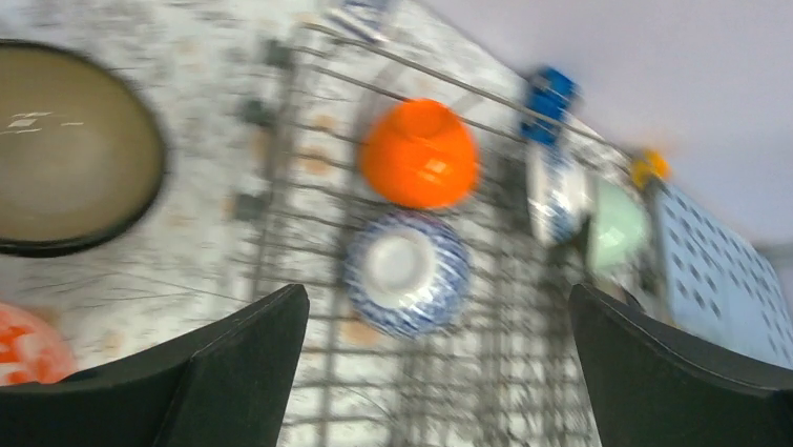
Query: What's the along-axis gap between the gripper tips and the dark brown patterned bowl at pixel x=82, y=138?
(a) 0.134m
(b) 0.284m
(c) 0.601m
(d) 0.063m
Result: (a) 0.134m
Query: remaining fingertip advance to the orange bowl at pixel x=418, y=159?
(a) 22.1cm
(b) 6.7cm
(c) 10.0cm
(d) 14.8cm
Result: (a) 22.1cm
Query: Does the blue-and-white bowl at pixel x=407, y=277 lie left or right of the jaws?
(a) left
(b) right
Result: (a) left
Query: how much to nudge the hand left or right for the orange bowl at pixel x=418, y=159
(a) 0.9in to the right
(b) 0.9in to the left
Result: (b) 0.9in to the left
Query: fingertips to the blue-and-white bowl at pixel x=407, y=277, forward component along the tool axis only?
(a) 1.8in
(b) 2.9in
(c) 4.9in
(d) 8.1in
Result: (c) 4.9in
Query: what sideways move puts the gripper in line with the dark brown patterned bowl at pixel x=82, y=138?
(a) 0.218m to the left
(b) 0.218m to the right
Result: (a) 0.218m to the left
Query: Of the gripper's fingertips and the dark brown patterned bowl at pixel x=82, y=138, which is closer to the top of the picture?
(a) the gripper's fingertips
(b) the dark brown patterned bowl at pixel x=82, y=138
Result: (b) the dark brown patterned bowl at pixel x=82, y=138
